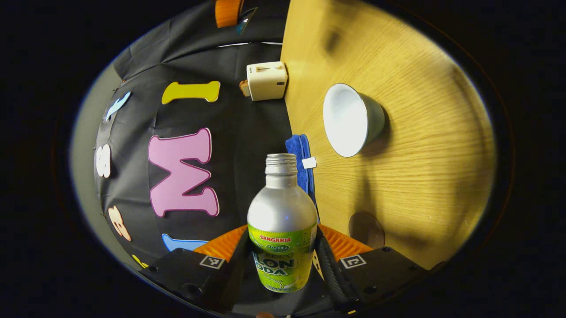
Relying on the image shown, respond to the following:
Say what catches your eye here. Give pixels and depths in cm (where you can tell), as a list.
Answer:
- wooden table [420,168]
- dark coaster [365,230]
- blue cloth [300,163]
- white toaster [267,81]: 41.1 cm
- water bottle [282,220]
- open teacup [351,119]

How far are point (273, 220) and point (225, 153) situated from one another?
375 mm

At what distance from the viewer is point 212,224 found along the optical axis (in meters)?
0.347

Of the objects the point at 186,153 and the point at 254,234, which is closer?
the point at 254,234

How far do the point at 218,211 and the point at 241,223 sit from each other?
3.11 inches

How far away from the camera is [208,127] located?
41.8cm

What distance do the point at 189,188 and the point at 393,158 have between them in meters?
0.472

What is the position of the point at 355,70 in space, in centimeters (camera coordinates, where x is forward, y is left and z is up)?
(15.0, -11.2, 15.9)

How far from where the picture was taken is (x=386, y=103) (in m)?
0.120

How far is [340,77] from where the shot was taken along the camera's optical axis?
0.630 feet

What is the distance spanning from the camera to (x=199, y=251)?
0.070 meters

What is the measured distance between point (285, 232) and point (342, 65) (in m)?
0.281

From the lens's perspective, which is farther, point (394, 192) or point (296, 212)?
point (394, 192)

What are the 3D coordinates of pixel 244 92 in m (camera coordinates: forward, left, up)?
(0.479, 0.147, 0.308)

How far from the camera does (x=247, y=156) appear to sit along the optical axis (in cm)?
43.8

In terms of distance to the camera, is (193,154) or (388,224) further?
(193,154)

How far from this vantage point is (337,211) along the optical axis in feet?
0.897

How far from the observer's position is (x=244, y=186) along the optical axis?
412mm
